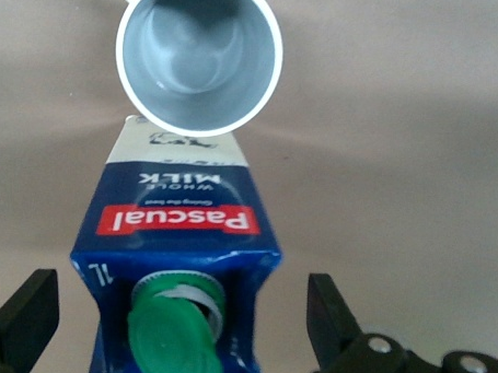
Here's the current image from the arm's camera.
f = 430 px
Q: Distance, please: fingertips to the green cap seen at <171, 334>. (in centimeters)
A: roughly 3.8 cm
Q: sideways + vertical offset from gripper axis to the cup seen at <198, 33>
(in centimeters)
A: right by 0.2 cm / up by 12.1 cm
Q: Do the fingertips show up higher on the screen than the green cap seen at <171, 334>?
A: yes
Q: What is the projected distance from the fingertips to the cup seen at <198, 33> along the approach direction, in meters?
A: roughly 0.139 m
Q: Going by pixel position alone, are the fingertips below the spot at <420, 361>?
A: no
